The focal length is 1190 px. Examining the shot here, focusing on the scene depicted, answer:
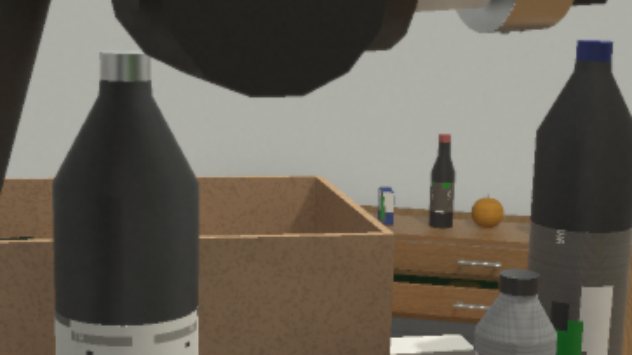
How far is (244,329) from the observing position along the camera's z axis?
2.894 feet

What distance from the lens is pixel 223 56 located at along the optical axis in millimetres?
481

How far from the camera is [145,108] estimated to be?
0.706 m

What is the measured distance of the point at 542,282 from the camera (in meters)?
1.015

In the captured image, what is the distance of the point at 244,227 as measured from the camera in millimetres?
1130

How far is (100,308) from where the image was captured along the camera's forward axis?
0.696 m
